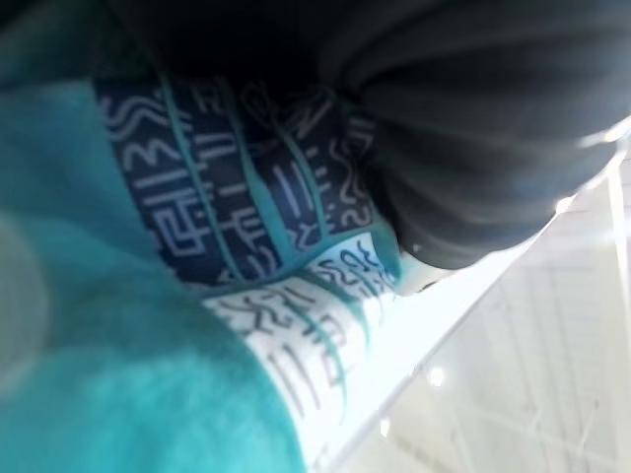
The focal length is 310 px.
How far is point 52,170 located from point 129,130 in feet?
0.054

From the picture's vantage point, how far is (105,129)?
6.4cm

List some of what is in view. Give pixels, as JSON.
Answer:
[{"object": "patterned band", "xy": [257, 237]}]

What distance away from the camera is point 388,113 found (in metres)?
0.060

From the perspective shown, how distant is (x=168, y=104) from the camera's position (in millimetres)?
71

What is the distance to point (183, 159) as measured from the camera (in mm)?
72

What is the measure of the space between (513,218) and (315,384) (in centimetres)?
5.7

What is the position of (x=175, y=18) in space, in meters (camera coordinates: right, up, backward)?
(-0.031, 0.050, -0.065)

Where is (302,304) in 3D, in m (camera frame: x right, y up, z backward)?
(-0.005, -0.012, -0.074)

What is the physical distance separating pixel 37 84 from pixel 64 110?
15mm

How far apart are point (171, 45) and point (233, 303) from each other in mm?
60

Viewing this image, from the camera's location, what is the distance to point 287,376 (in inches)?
2.40

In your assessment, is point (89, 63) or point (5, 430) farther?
point (89, 63)

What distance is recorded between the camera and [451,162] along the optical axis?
61 millimetres

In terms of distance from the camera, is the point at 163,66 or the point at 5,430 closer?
the point at 5,430

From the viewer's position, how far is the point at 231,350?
0.059 meters

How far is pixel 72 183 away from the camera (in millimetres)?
62
